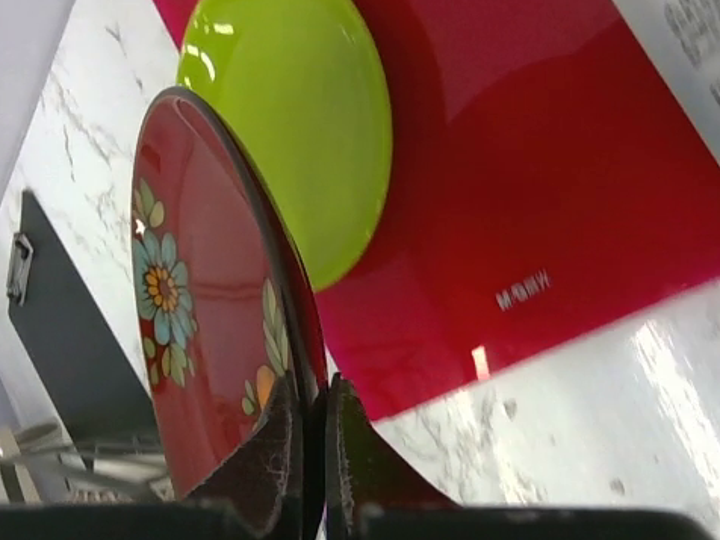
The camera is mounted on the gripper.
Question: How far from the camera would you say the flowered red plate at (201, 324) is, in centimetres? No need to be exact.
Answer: 20

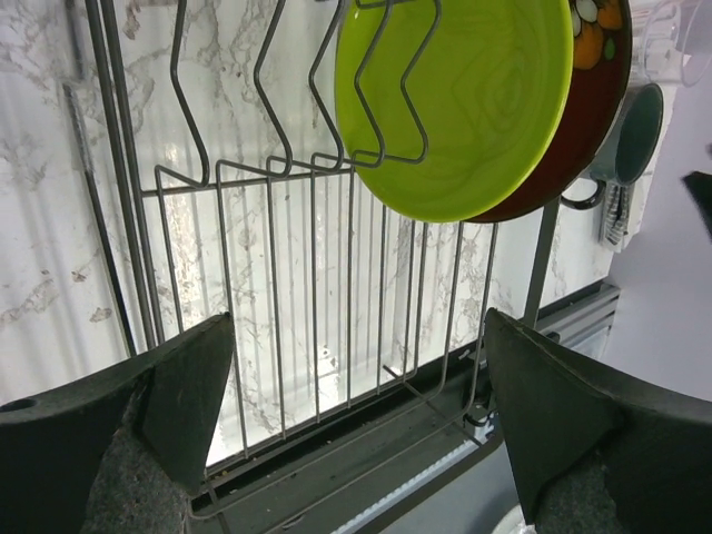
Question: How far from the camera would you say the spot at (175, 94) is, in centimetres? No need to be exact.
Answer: 23

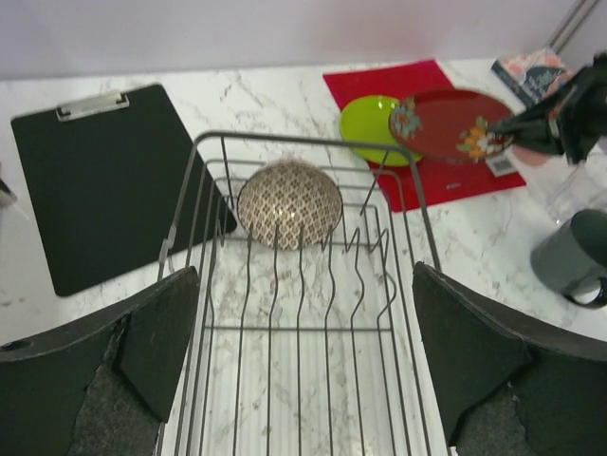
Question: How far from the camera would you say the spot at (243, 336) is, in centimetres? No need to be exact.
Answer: 41

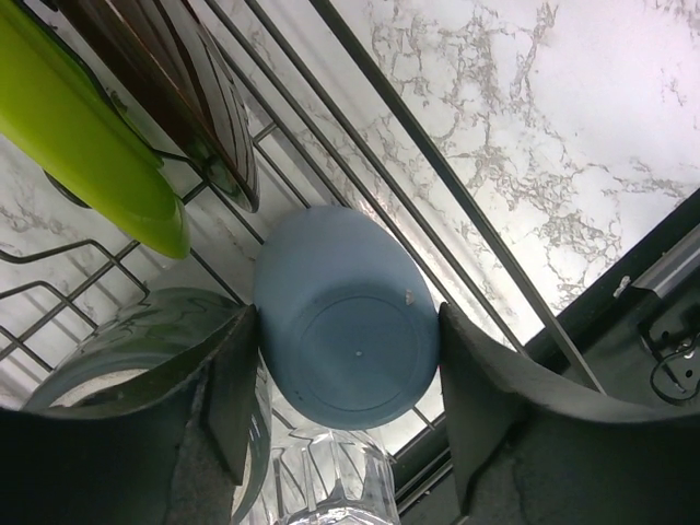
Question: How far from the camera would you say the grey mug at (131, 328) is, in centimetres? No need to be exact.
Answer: 15

